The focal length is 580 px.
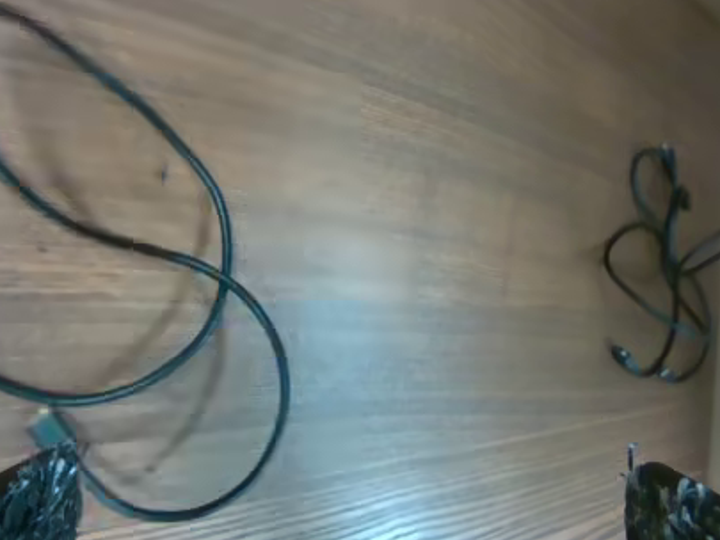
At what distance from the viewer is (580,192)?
57.2 cm

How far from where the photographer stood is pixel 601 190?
59.5cm

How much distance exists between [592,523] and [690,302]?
0.32 m

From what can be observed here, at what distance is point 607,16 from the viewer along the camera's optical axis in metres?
0.59

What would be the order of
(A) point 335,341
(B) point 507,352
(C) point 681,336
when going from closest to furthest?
(A) point 335,341 → (B) point 507,352 → (C) point 681,336

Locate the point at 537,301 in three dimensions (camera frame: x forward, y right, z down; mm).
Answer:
(533, 165, 29)

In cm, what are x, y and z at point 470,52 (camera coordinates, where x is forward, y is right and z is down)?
(46.8, 8.9, -17.6)

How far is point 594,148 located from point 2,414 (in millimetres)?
550

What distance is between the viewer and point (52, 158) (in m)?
0.28

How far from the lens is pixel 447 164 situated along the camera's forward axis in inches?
17.92

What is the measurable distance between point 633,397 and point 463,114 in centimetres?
39.9

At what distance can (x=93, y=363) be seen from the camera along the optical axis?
0.30 meters

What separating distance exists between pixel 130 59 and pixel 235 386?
0.19m

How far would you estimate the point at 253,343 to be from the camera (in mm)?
355

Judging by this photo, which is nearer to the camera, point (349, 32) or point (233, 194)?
point (233, 194)

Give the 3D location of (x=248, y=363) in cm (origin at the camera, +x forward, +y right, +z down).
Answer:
(35.2, -6.8, 5.7)

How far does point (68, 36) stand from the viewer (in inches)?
11.35

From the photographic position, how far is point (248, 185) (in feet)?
1.15

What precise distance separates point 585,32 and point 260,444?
1.622 ft

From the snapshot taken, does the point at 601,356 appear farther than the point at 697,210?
No

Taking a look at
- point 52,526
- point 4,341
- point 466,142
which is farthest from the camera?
point 466,142

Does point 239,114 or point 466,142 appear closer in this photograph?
point 239,114

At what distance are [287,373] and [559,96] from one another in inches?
14.70
